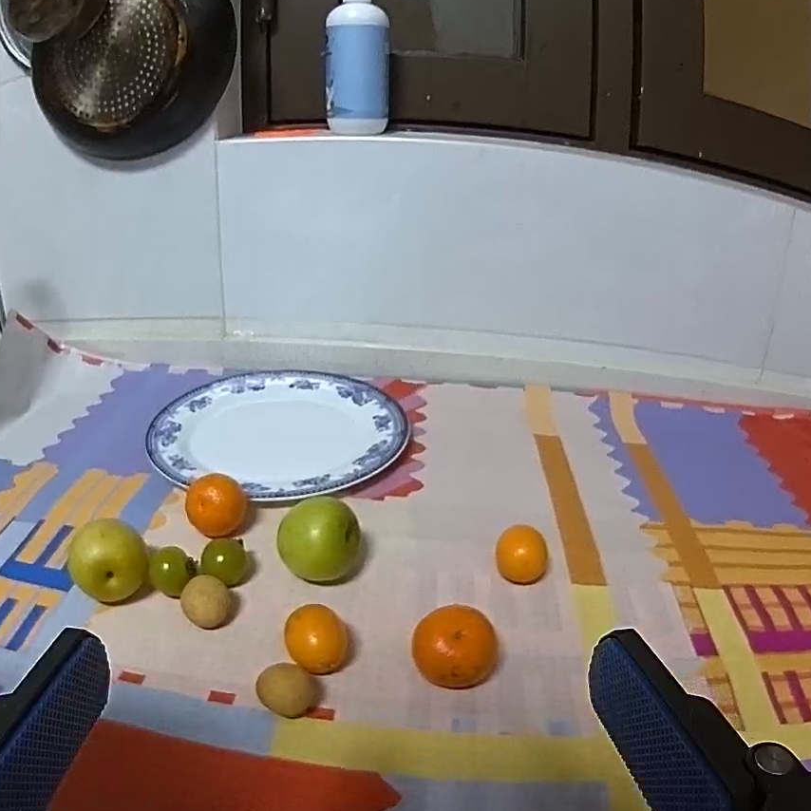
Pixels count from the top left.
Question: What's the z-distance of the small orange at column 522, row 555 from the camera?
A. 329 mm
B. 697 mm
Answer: A

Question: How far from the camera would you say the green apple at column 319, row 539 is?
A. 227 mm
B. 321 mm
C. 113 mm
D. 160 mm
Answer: B

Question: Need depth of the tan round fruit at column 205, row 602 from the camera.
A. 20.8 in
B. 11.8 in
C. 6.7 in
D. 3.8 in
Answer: B

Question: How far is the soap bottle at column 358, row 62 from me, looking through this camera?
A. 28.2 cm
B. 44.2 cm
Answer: B

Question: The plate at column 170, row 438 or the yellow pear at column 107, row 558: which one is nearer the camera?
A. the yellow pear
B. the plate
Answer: A

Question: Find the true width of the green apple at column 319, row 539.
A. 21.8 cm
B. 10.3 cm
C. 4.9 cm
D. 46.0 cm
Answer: C

